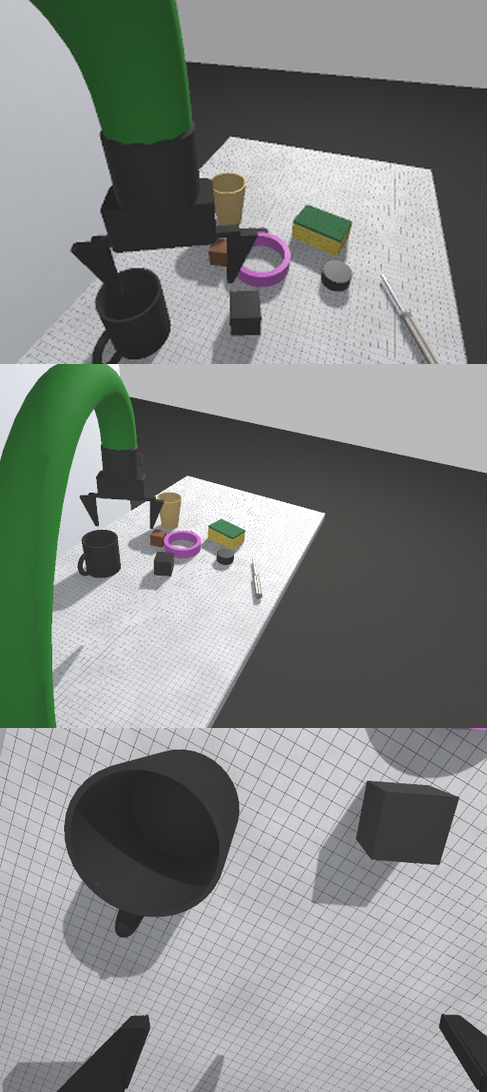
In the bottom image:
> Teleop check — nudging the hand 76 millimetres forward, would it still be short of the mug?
Yes
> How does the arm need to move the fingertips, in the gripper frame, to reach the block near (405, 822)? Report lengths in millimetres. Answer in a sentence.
Reaching the block near (405, 822) means the fingers travel 69 millimetres right, 48 millimetres up and 98 millimetres forward.
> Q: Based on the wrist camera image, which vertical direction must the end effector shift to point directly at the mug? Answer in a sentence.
The gripper, to aim squarely at the mug, must move in the image up.
